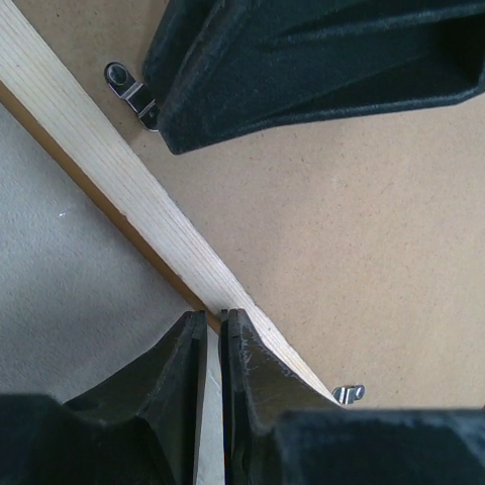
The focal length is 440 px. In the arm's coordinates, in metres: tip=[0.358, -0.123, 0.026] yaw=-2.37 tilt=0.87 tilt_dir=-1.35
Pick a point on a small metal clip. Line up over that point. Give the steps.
Small metal clip: pixel (131, 91)
Spot straight below the gripper: (210, 317)
Offset right in the image ≈ -0.026 m
Offset up in the image ≈ 0.072 m
Image right, in the arm's axes = (cos(yaw), sin(yaw)) = (cos(-2.37), sin(-2.37)) = (-0.717, -0.697)
Image up, in the arm's axes = (-sin(yaw), cos(yaw)) = (0.697, -0.717)
Move = offset right * image right + offset up * image up = -0.026 * (-0.717, -0.697) + 0.072 * (0.697, -0.717) = (0.069, -0.034) m
Target = tip + move = (0.358, -0.123) + (0.069, -0.034) = (0.427, -0.157) m
Distance to move = sqrt(0.069^2 + (-0.034)^2) = 0.077 m
Already lined up (within 0.02 m)? 0.077 >= 0.02, so no
